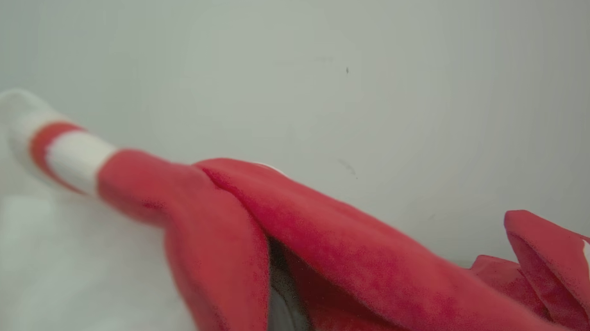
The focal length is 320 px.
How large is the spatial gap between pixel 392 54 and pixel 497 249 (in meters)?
0.39

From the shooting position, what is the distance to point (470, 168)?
1.814 ft

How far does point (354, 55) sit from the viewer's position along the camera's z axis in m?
0.52

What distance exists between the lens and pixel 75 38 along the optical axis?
56.0 centimetres

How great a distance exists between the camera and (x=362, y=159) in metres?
0.57

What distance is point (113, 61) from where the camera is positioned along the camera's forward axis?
56.5 centimetres

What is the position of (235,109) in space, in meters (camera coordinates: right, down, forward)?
(-0.109, -0.100, 0.567)

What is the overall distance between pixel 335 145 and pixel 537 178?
0.33 m

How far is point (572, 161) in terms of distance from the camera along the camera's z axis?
0.53 m

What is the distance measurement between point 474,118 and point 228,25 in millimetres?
419

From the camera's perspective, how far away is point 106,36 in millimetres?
554

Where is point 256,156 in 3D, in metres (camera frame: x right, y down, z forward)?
(-0.075, -0.017, 0.587)

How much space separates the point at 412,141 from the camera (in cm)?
55.1

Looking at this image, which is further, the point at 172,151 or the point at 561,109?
the point at 172,151

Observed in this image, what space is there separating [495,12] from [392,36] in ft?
0.45

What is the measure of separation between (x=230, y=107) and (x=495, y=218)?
19.76 inches

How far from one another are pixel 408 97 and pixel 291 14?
225 mm

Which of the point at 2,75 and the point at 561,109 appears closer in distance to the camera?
the point at 561,109

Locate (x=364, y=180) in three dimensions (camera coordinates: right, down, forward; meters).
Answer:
(0.120, 0.027, 0.579)

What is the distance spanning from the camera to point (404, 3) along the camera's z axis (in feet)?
1.63
